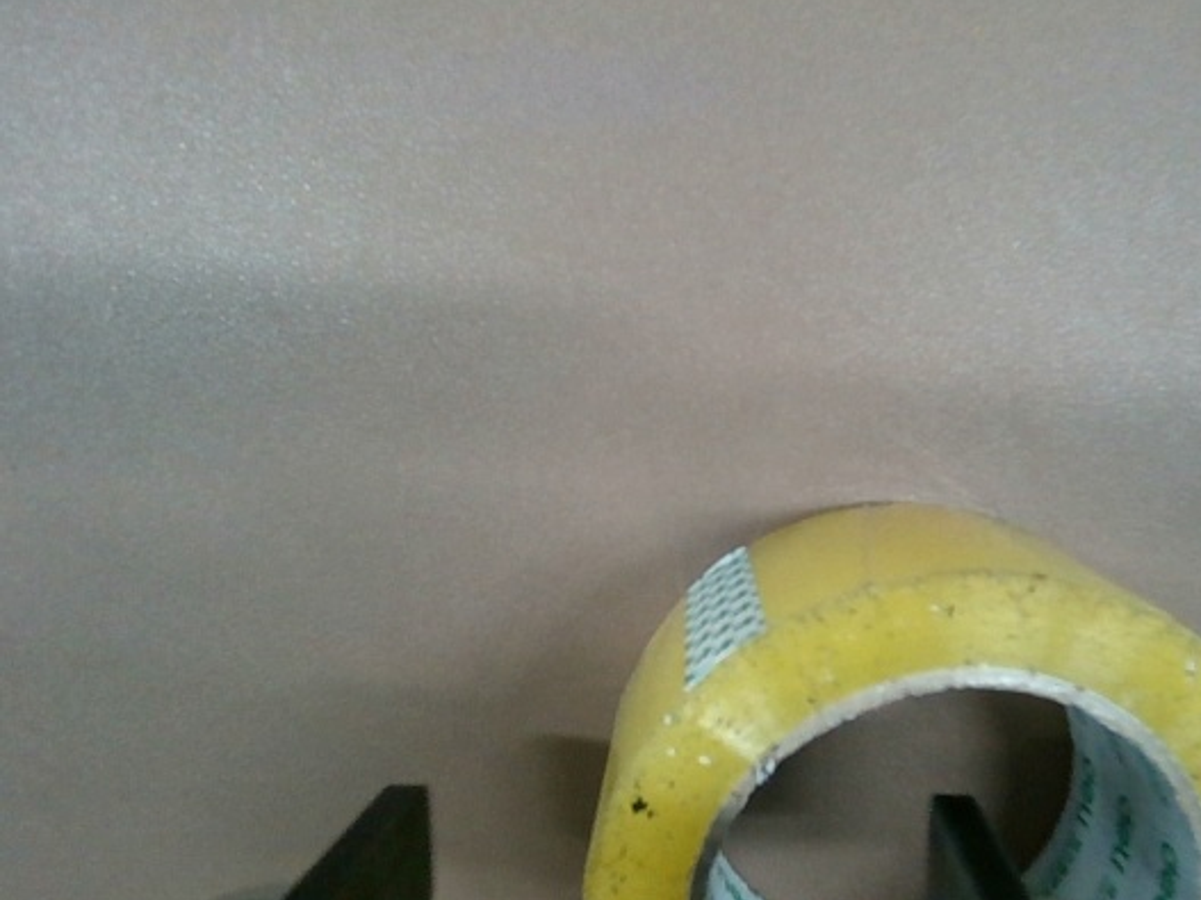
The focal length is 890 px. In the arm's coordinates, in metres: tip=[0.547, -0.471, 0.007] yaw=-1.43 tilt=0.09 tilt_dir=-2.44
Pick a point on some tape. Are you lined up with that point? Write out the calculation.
Tape: pixel (862, 609)
Spot straight below the gripper: (680, 844)
Gap right in the picture ≈ 0.026 m
Gap up in the picture ≈ 0.057 m
Picture right, in the arm's axes = (cos(yaw), sin(yaw)) = (cos(-1.43), sin(-1.43)) = (0.140, -0.990)
Picture up, in the arm's axes = (-sin(yaw), cos(yaw)) = (0.990, 0.140)
Move = gap right × picture right + gap up × picture up = 0.026 × (0.140, -0.990) + 0.057 × (0.990, 0.140) = (0.060, -0.018) m
New position = tip + move = (0.547, -0.471) + (0.060, -0.018) = (0.607, -0.489) m
Distance to move = √(0.060² + (-0.018)²) = 0.063 m
Lined up (within 0.02 m)? 0.063 ≥ 0.02, so no
